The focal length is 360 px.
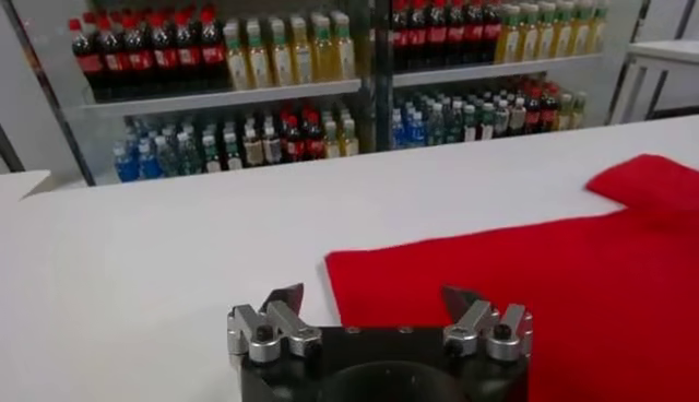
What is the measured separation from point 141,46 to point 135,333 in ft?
3.339

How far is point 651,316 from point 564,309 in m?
0.065

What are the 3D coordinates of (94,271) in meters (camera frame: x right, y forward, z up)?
(-0.248, 0.341, -0.064)

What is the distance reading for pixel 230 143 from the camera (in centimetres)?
121.8

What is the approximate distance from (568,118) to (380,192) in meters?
1.368

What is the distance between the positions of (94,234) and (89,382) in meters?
0.198

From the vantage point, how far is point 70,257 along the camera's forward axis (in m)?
0.360

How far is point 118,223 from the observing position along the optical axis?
407 mm

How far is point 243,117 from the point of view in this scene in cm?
136.5

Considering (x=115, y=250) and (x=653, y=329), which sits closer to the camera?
(x=653, y=329)

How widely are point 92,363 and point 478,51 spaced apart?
1.398 m

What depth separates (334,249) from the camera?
36.1 centimetres

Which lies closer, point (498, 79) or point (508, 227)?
point (508, 227)

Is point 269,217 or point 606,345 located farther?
point 269,217

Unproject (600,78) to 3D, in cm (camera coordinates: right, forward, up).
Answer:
(99.7, 142.9, 50.8)

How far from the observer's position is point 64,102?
0.981m

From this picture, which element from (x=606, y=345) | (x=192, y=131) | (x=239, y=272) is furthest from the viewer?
(x=192, y=131)

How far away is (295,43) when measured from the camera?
112.9 cm

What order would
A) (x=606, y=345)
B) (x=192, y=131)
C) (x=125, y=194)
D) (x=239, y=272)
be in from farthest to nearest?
(x=192, y=131) > (x=125, y=194) > (x=239, y=272) > (x=606, y=345)

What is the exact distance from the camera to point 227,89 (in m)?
1.132

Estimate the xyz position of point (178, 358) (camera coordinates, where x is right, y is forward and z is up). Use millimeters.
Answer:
(-127, 260, -113)

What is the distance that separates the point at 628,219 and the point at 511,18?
112.2 cm

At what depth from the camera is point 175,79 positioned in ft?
3.571
